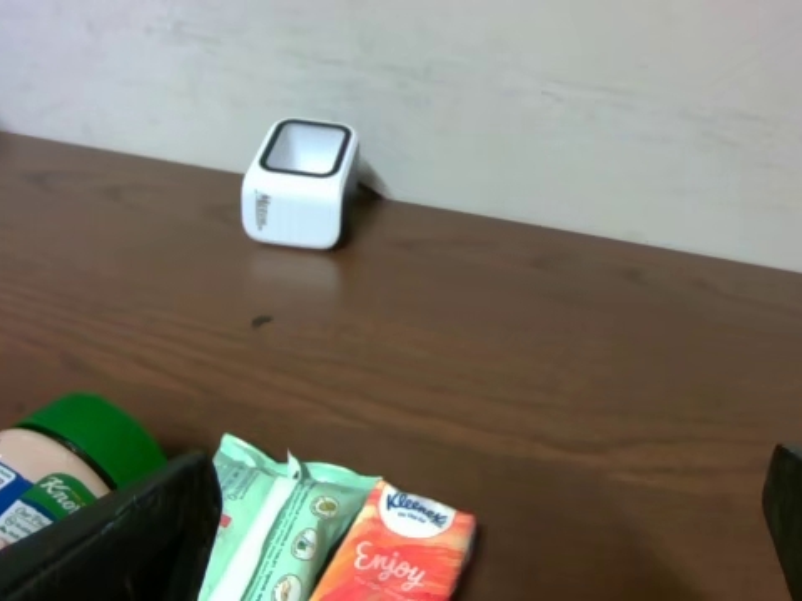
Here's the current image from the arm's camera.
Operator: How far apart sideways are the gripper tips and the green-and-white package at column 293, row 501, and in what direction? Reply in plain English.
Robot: Should be 83 millimeters left.
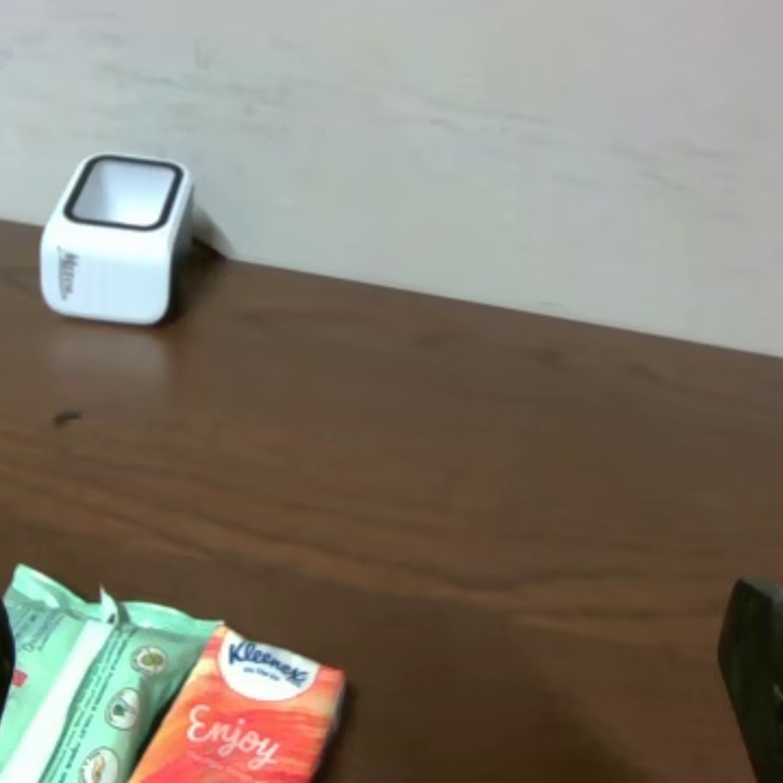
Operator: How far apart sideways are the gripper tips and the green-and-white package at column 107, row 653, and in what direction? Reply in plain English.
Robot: Should be 83 millimeters left.
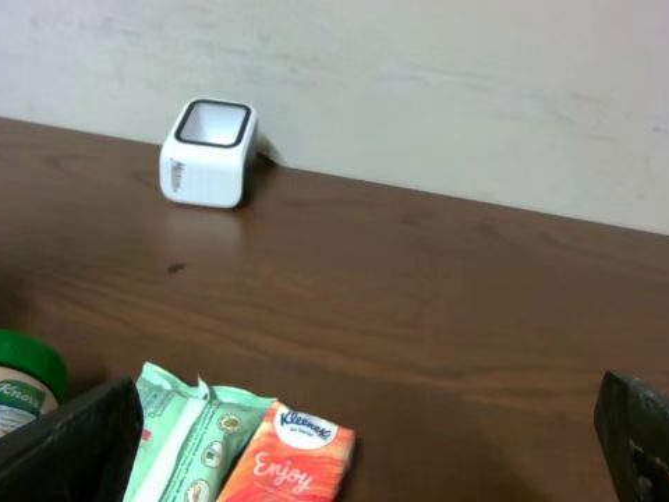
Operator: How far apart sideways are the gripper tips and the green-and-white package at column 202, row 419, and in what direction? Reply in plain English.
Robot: Should be 83 millimeters left.
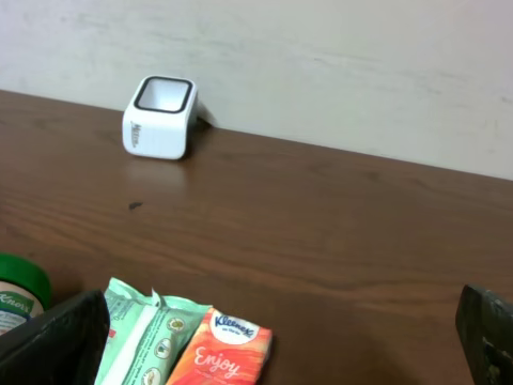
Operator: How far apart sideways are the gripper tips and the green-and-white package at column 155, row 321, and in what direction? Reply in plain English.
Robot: Should be 83 millimeters left.
